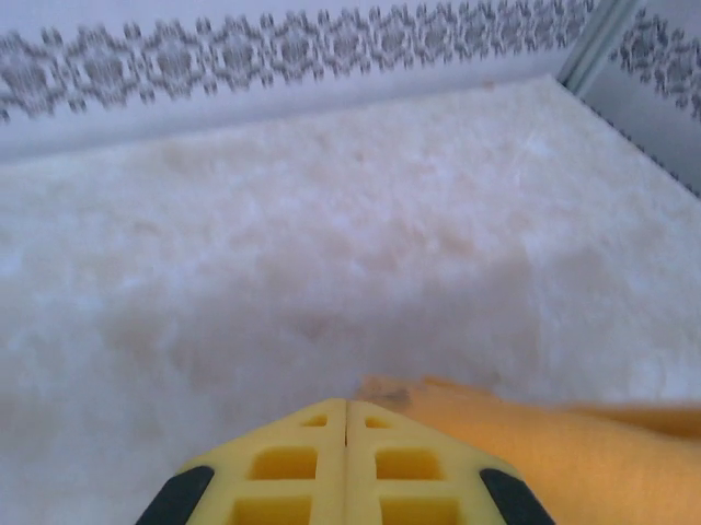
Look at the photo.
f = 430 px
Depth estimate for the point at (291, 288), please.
14 inches
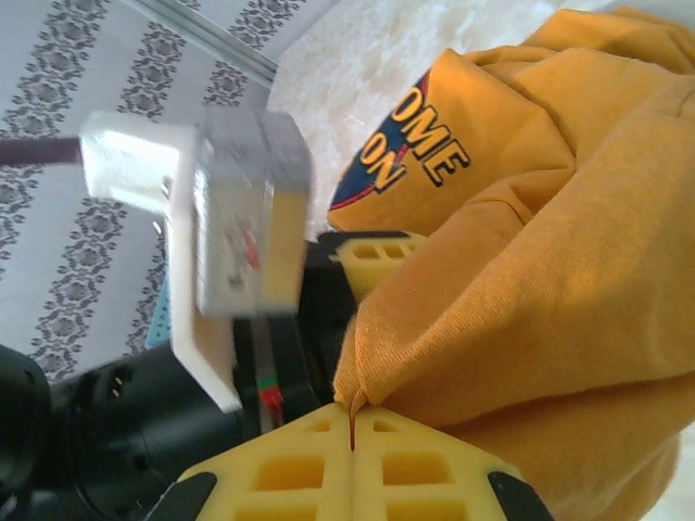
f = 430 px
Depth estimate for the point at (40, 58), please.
27 inches
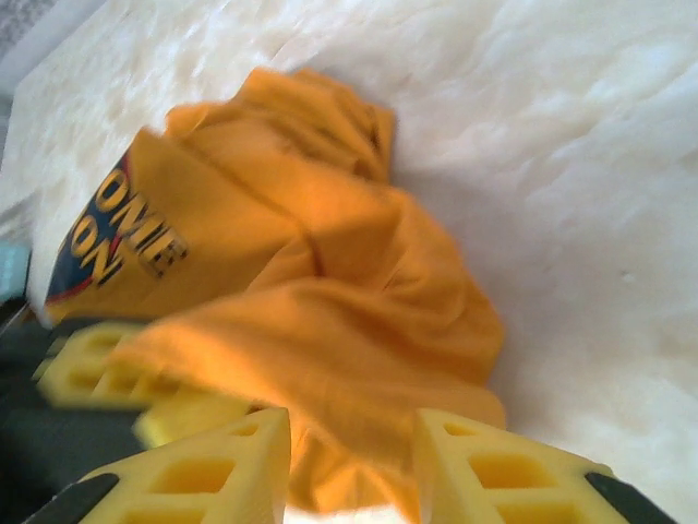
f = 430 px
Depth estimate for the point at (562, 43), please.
9 inches
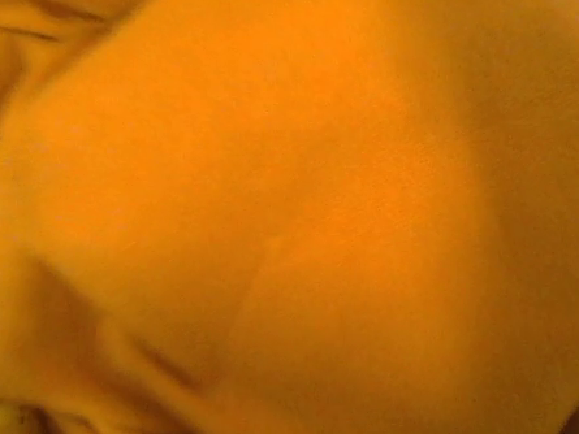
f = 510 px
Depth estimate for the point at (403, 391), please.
3 inches
